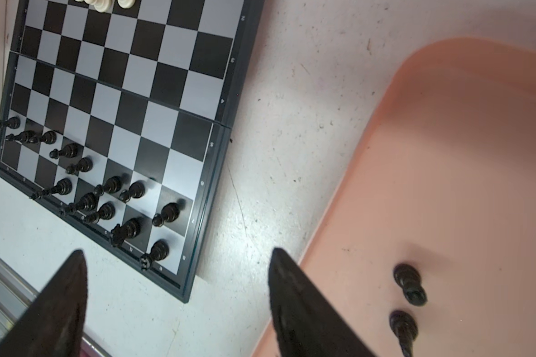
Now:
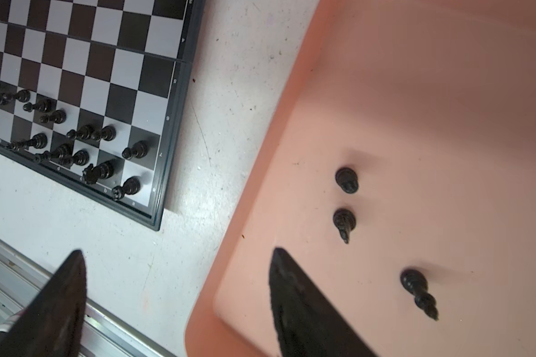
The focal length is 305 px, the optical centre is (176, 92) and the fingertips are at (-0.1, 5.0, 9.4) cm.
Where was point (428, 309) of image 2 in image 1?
out of view
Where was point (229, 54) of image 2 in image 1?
[272, 117]
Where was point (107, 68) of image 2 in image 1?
[138, 120]
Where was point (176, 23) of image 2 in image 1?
[216, 82]
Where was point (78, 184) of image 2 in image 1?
[103, 238]
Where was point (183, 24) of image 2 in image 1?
[223, 84]
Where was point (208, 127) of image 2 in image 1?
[245, 194]
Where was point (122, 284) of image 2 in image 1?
[144, 346]
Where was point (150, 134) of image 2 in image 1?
[181, 196]
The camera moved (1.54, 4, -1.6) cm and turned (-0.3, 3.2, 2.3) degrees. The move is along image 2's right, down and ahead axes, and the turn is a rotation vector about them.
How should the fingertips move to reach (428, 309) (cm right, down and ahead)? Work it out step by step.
Match in image 1: out of view, so can't triangulate
Estimated depth: about 16.0 cm
Right of the camera: about 13.4 cm
Down from the camera: about 10.7 cm
Offset = (right, down, depth) - fingertips = (13.4, 10.7, 16.0) - (-0.1, 5.0, 9.4) = (13.5, 5.7, 6.6) cm
Between the fingers? no
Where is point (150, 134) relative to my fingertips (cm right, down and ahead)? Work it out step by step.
Match in image 1: (181, 196)
Lens distortion: small
Corrected for the turn = (181, 196) rotated by (0.3, -3.2, -2.3) degrees = (168, 194)
Shift in y = 194 - 134 = 60 px
Pixels from centre = 194 - 92 = 102 px
Depth = (focal length * move down - pixels from centre * move ahead) / shift = (305 * 4 - 102 * (-1.6)) / 60 = (1220 - (-163.2)) / 60 = 1383.2 / 60 = 23.1 cm
Right of the camera: about -1.9 cm
Down from the camera: about 2.9 cm
Offset = (right, down, depth) - fingertips = (-1.9, 2.9, 23.1) - (-0.1, 5.0, 9.4) = (-1.8, -2.1, 13.7) cm
Between the fingers? no
